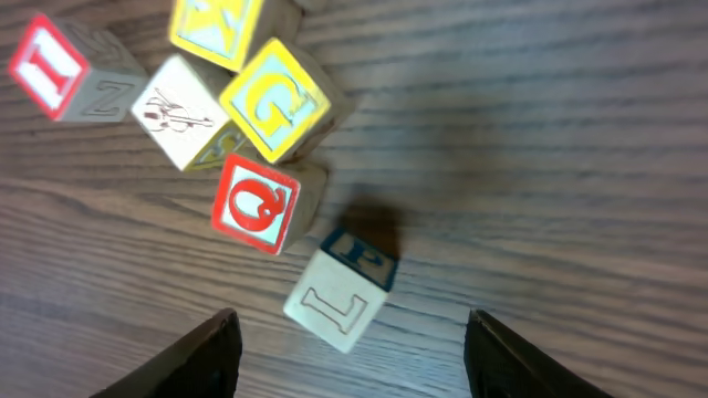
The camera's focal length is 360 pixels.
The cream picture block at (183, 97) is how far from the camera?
about 0.127 m
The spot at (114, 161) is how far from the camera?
about 0.177 m
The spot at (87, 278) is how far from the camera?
about 0.197 m
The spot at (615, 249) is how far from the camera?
about 0.130 m
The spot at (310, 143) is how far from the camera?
about 0.136 m
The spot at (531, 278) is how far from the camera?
about 0.139 m
